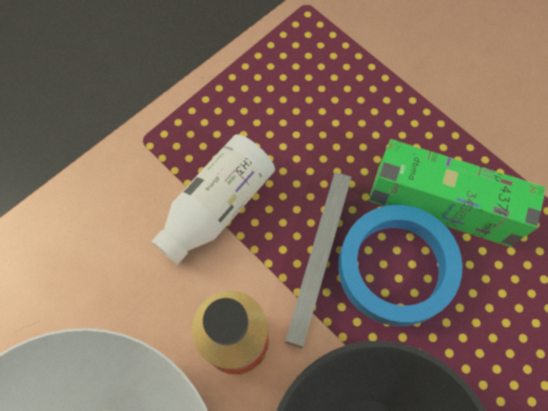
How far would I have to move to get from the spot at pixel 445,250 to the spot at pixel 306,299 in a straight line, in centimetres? 13 cm
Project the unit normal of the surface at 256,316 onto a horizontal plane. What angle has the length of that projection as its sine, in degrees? 59°
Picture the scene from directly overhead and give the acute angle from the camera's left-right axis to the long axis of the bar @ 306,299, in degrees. 73°
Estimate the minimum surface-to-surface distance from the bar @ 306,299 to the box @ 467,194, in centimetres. 2 cm
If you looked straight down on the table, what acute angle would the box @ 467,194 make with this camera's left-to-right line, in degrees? 19°
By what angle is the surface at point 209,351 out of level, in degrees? 59°
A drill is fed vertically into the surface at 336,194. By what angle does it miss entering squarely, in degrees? 0°
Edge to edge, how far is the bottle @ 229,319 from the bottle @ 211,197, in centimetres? 5 cm
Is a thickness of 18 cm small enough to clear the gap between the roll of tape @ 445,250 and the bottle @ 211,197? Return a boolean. false
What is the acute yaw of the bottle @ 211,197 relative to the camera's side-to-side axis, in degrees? 51°
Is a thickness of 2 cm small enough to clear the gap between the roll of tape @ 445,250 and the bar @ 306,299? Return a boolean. false
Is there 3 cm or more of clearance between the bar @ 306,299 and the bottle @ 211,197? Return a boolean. true
